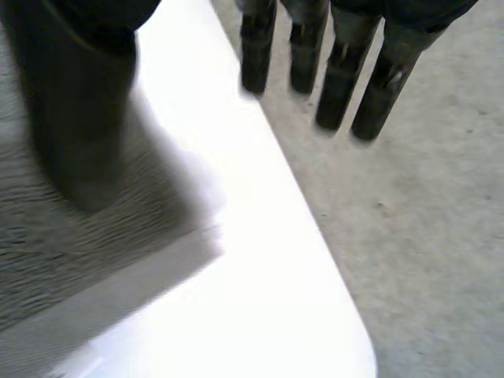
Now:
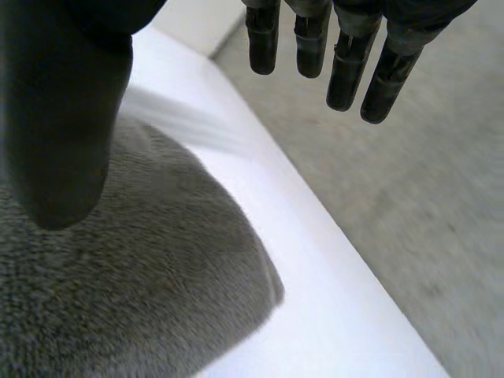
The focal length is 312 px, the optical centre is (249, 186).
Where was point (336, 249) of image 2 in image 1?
[205, 34]
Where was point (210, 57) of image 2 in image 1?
out of view
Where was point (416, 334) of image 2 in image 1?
[278, 149]
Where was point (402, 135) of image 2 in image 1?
out of view
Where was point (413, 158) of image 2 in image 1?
out of view
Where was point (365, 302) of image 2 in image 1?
[220, 88]
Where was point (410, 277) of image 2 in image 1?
[286, 90]
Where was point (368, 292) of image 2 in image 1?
[231, 87]
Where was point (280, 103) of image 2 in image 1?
out of view
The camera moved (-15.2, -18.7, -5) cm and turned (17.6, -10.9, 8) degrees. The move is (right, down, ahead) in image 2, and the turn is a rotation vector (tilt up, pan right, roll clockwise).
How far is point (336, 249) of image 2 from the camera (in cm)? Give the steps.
Match in image 1: (205, 34)
Lens distortion: small
Without the rotation = (205, 34) rotated by (-17.6, 10.9, -8) degrees = (254, 144)
Shift in y = 144 - 249 = -105 px
Pixels from centre = 144 - 186 = -42 px
Depth = (focal length * move down - pixels from centre * move ahead) / shift = (312 * (-18.7) - (-42) * (-5)) / (-105) = (-5834.4 - 210) / (-105) = -6044.4 / (-105) = 57.6 cm
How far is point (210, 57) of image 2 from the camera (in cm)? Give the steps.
Match in image 1: out of view, so can't triangulate
Depth ≈ 86.6 cm
